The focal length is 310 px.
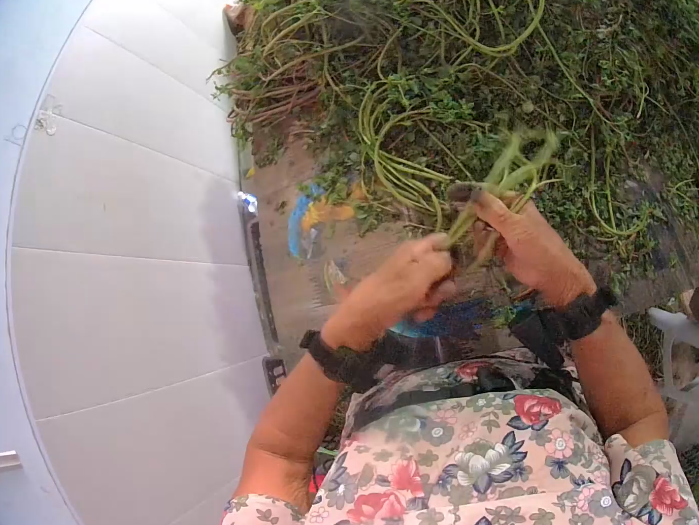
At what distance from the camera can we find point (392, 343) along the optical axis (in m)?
0.395

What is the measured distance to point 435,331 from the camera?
14.72 inches

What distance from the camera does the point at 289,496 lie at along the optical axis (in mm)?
225

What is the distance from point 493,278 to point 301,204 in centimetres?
28.4

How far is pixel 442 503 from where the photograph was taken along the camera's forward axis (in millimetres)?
155

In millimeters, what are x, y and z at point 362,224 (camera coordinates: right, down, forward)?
(17, -50, 413)

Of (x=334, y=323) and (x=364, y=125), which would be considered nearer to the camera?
(x=334, y=323)

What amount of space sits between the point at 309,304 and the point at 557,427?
344 mm

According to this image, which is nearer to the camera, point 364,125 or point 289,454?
point 289,454

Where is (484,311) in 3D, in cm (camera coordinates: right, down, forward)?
(16.3, 6.1, 35.3)

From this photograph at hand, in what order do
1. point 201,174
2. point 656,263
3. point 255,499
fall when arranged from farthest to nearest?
point 201,174, point 656,263, point 255,499

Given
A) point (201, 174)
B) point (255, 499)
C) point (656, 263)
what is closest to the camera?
point (255, 499)

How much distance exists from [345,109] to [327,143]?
0.059 meters

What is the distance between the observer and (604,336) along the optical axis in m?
0.207

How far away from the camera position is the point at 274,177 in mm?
473

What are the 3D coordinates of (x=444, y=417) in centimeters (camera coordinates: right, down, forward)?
(8.1, 13.9, 24.5)

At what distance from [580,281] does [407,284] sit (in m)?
0.158

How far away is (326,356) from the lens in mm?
279

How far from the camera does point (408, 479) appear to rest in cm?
18.5

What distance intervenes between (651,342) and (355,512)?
1271 millimetres

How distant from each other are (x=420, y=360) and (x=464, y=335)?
0.065 metres

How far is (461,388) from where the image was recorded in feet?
0.938

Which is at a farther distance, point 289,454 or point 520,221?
point 289,454
